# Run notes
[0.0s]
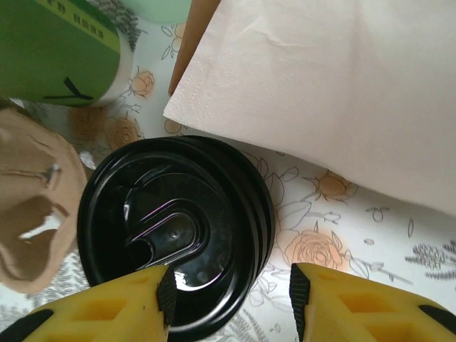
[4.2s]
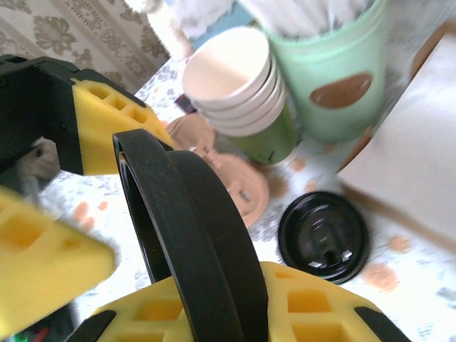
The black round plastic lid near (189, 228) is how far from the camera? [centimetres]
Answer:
5.2 cm.
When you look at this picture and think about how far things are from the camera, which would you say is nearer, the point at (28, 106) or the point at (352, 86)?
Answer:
The point at (28, 106).
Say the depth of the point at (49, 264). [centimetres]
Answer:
7.9 cm.
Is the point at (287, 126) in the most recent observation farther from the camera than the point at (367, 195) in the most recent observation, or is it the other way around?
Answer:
The point at (287, 126) in the most recent observation.
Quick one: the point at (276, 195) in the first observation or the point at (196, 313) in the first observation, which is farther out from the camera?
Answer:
The point at (276, 195) in the first observation.
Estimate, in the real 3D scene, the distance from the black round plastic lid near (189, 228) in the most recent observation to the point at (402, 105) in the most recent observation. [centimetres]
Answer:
30.4 cm.
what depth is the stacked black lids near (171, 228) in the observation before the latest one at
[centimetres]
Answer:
13.7 cm.
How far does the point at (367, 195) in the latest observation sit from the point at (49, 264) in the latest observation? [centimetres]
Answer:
23.7 cm.
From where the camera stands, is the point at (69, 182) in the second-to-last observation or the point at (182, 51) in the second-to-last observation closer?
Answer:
The point at (182, 51) in the second-to-last observation.
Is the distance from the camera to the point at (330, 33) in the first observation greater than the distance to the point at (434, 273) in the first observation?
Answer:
No.
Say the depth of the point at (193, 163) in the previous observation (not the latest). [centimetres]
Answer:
11.6 cm.
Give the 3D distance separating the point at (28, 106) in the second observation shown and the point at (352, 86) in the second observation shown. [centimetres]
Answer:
25.3 cm.
